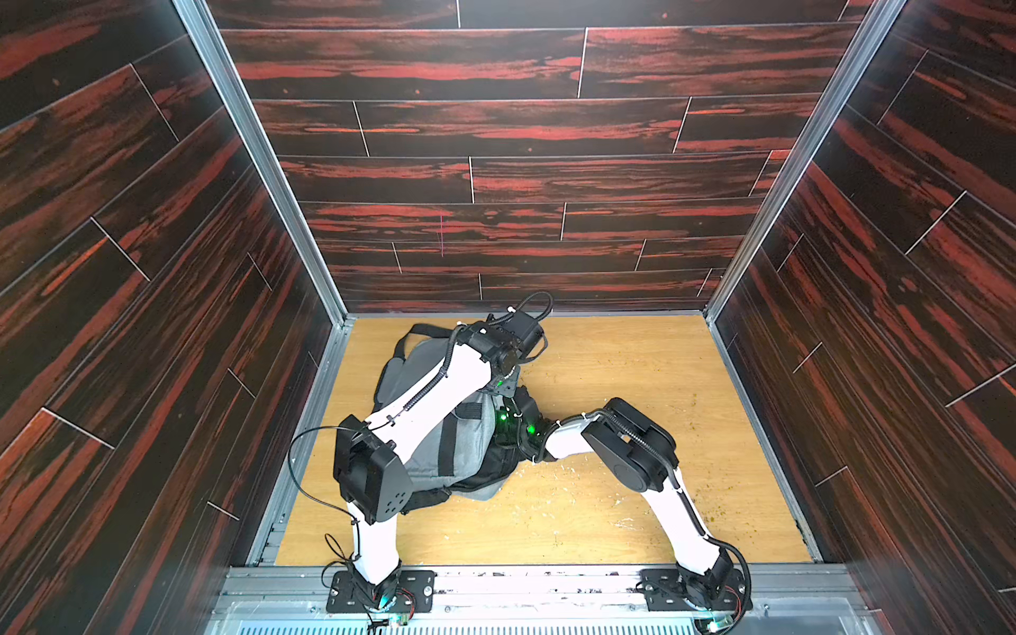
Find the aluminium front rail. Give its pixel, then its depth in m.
(541, 600), 0.739 m
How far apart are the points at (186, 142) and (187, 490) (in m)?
0.602
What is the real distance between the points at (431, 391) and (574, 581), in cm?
53.6
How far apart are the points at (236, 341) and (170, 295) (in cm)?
17.1
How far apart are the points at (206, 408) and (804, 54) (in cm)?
130.1
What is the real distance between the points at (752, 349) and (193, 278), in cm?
128.2
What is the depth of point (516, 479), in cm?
89.7
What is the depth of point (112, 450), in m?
0.545
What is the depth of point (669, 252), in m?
1.078
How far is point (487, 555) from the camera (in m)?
0.801
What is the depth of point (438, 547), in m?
0.811
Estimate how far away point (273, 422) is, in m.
0.932
